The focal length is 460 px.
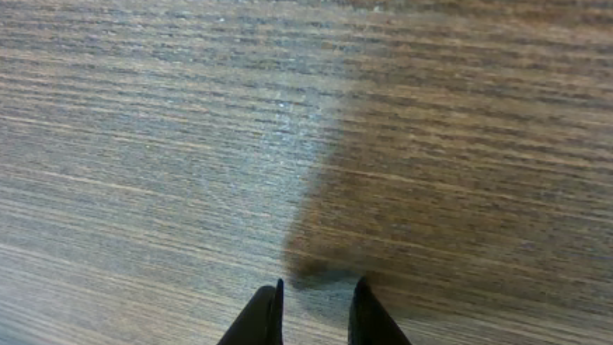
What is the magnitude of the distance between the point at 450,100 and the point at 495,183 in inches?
0.61

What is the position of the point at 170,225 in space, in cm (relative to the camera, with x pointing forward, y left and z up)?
(10.2, 3.0, -1.1)

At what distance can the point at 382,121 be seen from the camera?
0.221ft

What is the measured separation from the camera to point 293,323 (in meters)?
0.111

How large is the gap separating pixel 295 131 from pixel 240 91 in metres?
0.011

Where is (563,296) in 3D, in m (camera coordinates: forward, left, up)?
(0.078, -0.044, -0.021)

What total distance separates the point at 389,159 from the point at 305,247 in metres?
0.030

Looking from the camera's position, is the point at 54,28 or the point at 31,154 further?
the point at 31,154

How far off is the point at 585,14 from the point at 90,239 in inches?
4.54

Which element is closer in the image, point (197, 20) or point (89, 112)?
point (197, 20)

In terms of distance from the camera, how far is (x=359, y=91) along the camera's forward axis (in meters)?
0.066

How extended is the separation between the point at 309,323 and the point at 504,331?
43 mm

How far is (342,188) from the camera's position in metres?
0.078

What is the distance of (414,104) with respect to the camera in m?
0.064

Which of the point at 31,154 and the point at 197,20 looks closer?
the point at 197,20

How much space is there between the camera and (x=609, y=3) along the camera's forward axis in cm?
4.8

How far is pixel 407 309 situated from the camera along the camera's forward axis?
0.307 ft

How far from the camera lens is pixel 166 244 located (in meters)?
0.108

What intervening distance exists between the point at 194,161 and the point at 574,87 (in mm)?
64

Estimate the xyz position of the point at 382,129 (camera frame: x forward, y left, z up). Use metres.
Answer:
(0.068, -0.011, 0.007)

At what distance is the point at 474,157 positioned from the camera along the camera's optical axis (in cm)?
6.6

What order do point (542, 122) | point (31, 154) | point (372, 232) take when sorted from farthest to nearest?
point (31, 154)
point (372, 232)
point (542, 122)

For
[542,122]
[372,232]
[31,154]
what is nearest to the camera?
[542,122]
